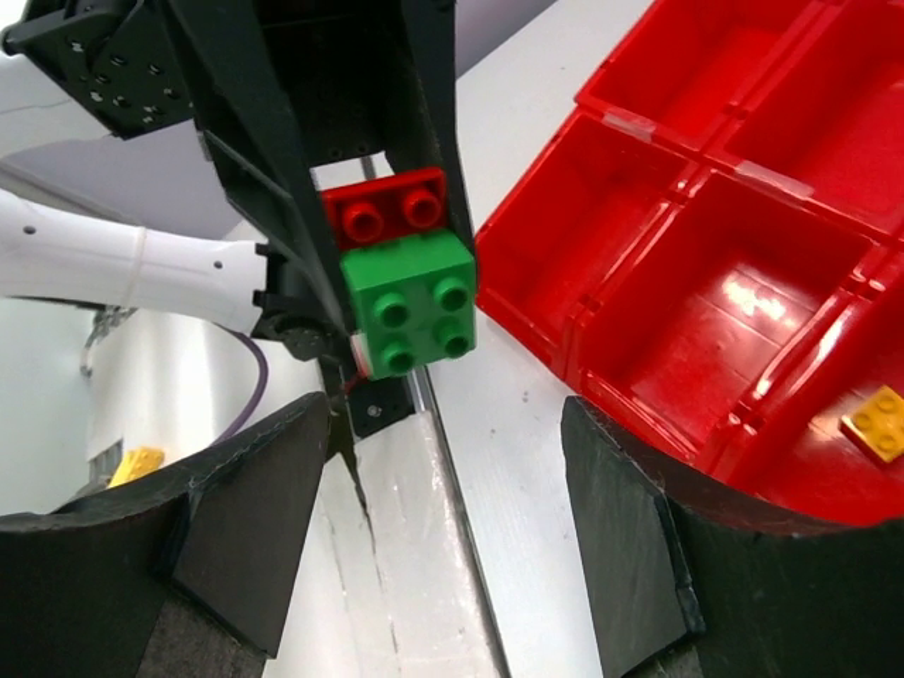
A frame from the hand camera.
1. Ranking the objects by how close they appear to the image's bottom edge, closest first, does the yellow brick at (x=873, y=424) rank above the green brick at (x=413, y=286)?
yes
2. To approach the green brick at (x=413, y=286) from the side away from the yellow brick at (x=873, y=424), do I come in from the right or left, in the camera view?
left
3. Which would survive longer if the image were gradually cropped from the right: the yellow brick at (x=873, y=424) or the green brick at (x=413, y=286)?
the green brick
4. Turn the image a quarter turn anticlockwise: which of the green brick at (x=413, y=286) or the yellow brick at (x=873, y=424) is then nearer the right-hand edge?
the yellow brick
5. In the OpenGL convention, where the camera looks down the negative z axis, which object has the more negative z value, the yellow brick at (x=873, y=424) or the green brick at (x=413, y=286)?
the yellow brick
